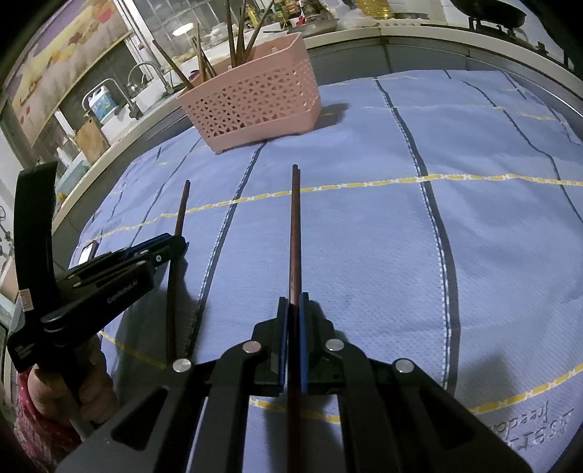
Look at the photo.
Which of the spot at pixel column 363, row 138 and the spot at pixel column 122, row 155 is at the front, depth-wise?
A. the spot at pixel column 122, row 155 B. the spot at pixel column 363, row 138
B. the spot at pixel column 363, row 138
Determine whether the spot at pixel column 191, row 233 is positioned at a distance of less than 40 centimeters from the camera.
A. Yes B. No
A. Yes
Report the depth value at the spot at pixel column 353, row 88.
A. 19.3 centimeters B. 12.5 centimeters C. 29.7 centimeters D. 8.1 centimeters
C. 29.7 centimeters
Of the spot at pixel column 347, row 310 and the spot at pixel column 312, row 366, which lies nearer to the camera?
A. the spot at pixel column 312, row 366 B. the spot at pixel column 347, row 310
A. the spot at pixel column 312, row 366
